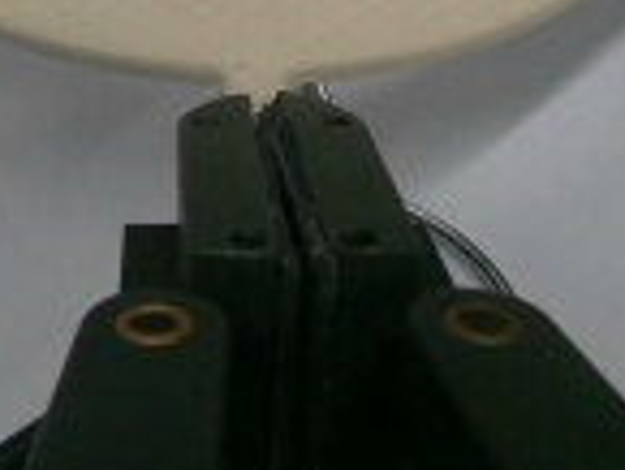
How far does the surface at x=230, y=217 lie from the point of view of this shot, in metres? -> Its depth is about 0.08 metres.
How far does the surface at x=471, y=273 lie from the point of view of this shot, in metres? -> Its depth is about 0.14 metres.
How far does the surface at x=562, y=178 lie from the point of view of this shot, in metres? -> Its depth is about 0.15 metres.
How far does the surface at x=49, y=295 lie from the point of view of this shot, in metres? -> Its depth is about 0.14 metres.
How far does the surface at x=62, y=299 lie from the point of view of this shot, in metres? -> Its depth is about 0.14 metres.
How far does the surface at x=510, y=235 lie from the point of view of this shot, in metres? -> Its depth is about 0.15 metres.
